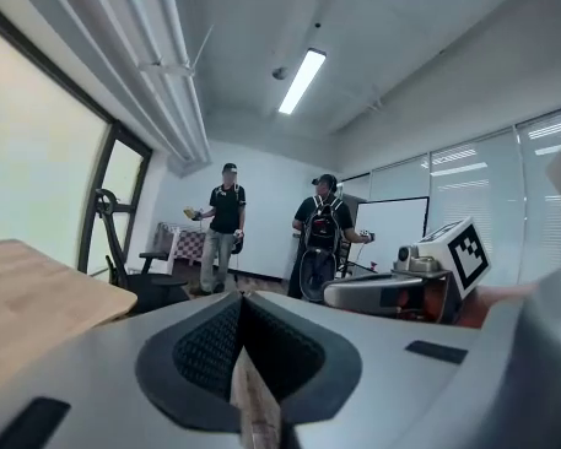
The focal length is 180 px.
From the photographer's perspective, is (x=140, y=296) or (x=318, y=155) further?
(x=318, y=155)

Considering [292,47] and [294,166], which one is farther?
[294,166]

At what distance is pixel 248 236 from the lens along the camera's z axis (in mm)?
3407

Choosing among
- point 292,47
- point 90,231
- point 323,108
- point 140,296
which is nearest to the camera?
point 140,296

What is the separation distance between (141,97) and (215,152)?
2049 mm

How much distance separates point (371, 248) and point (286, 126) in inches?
107.09

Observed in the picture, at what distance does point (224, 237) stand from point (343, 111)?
2945 millimetres

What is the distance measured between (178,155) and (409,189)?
333.4 cm

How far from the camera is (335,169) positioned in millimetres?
3833

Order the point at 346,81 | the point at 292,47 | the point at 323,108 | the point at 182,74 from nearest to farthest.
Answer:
1. the point at 182,74
2. the point at 292,47
3. the point at 346,81
4. the point at 323,108

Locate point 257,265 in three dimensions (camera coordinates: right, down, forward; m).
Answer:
(-0.429, 0.789, 3.504)

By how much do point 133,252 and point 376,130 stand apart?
168.77 inches

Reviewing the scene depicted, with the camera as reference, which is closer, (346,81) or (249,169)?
(346,81)

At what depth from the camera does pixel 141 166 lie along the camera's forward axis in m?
1.969

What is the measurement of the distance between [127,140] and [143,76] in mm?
908

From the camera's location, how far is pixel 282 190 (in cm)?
352.7

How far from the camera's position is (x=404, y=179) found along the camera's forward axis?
2.313 m

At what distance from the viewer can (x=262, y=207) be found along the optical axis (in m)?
3.432

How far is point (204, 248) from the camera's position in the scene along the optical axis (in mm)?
2384

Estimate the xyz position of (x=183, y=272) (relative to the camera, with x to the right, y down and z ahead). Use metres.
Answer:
(-1.539, 0.831, 2.723)

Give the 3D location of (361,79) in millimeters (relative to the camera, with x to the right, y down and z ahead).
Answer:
(1241, -1979, 2122)

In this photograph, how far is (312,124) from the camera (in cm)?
359.2

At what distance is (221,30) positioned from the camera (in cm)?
139.3
